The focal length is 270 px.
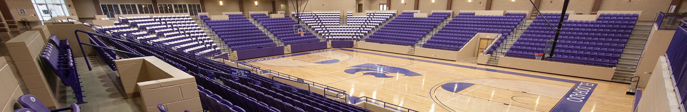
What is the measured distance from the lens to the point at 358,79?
1196 cm

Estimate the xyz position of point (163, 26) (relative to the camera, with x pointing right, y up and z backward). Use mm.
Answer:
(-11785, 1897, -17750)

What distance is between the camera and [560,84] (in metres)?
11.3

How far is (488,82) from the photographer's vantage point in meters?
11.5

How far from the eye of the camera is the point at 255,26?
22.0m

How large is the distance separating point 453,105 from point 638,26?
541 inches

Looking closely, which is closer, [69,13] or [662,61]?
[662,61]

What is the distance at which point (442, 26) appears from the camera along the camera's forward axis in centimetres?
2095

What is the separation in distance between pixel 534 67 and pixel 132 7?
27.6 meters

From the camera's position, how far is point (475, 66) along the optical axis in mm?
14922

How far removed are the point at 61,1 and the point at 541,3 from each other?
31.8 metres

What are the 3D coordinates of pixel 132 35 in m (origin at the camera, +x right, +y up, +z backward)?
(-10.79, 1.03, -13.91)

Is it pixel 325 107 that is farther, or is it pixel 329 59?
pixel 329 59

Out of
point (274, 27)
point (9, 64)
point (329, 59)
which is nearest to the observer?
point (9, 64)

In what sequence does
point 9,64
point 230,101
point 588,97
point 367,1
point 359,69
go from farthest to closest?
point 367,1 > point 359,69 > point 588,97 > point 230,101 > point 9,64

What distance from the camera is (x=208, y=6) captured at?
79.4 ft

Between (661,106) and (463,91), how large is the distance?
222 inches

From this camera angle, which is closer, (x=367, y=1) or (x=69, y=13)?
(x=69, y=13)

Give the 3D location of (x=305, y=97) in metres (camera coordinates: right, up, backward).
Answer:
(-1.00, -1.11, -7.25)

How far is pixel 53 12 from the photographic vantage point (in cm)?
1603

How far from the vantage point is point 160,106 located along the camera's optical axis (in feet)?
10.2

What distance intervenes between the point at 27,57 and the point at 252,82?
4062mm

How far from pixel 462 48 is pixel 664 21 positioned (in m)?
8.09
